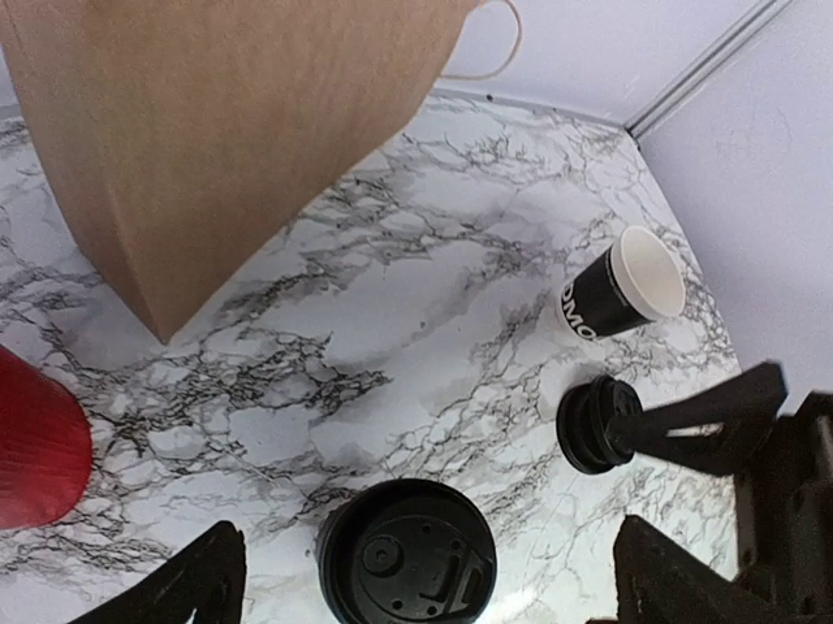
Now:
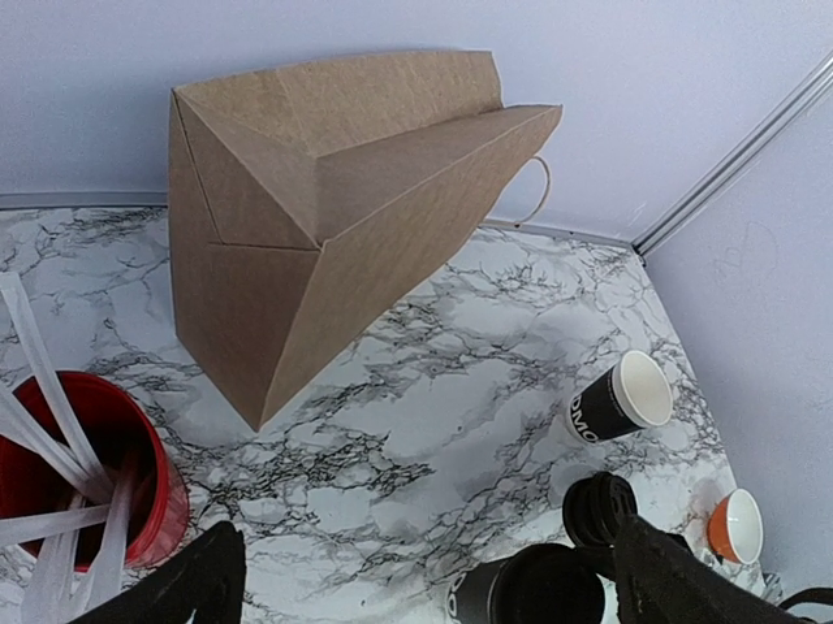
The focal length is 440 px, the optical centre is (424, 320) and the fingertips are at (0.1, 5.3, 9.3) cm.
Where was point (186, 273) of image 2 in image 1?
[43, 149]
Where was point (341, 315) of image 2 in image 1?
[234, 172]
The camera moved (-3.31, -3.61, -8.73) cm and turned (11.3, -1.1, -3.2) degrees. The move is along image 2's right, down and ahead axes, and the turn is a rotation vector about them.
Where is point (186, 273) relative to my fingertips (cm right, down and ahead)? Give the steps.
In image 1: (43, 149)
Lens distortion: too large to triangulate
Depth by eye ~ 26.5 cm
Right of the camera ~ -15.9 cm
Down from the camera ~ -3.2 cm
Offset = (right, down, depth) - fingertips = (-15.9, -3.2, 26.5) - (0.1, 5.3, 9.3) = (-16.0, -8.5, 17.2) cm
Between the fingers? no
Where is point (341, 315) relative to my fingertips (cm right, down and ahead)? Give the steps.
In image 1: (234, 172)
Lens distortion: too large to triangulate
Depth by eye ~ 28.9 cm
Right of the camera = (x - centre x) * depth / focal length = (341 - 424) * 28.9 / 440 = -5.5 cm
Down from the camera = (y - centre y) * depth / focal length = (315 - 320) * 28.9 / 440 = -0.3 cm
Offset = (right, down, depth) - fingertips = (-5.5, -0.3, 28.9) - (0.1, 5.3, 9.3) = (-5.6, -5.6, 19.6) cm
Between the fingers? no
